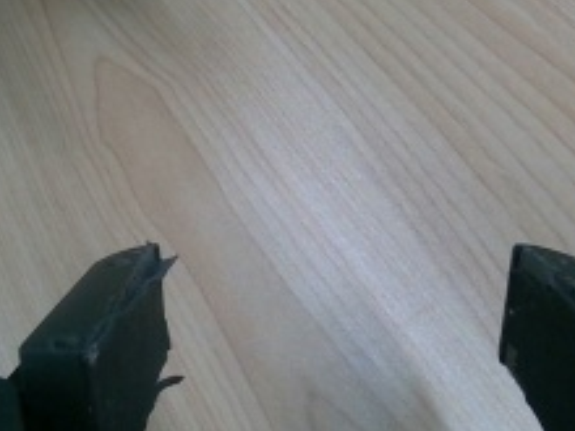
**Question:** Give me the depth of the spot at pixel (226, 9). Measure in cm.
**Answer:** approx. 19.9 centimetres

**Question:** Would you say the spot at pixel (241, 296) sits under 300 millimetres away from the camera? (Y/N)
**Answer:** Y

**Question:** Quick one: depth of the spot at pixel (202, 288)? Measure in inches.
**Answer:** approx. 5.9 inches

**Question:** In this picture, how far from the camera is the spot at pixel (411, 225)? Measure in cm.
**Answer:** approx. 15.7 centimetres

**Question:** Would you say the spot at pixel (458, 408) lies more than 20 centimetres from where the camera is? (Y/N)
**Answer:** N

